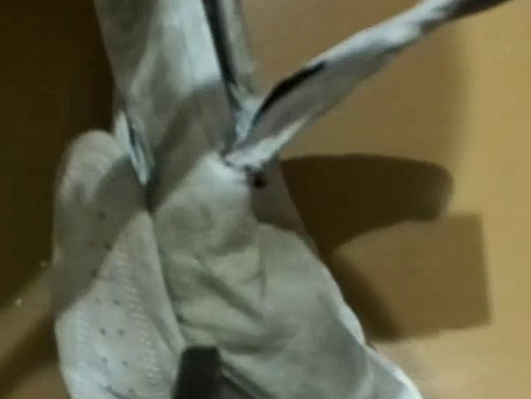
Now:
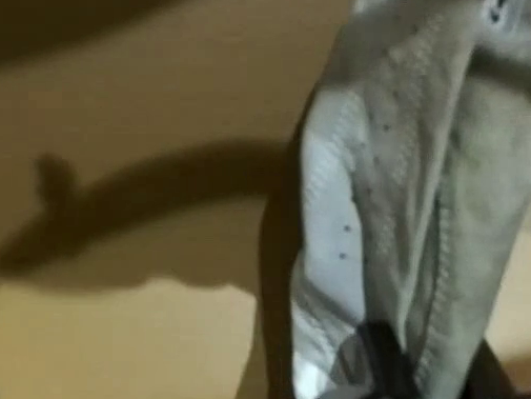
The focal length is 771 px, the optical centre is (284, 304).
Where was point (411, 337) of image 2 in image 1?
moved
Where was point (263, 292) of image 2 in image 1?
out of view
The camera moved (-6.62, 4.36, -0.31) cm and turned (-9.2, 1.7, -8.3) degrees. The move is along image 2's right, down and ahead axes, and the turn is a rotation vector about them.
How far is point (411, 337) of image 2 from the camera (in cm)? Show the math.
Match in image 1: it moved, so can't triangulate
Depth by eye ≈ 15.3 cm
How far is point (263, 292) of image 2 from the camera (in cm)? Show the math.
Match in image 1: out of view, so can't triangulate
Depth by eye ≈ 22.0 cm
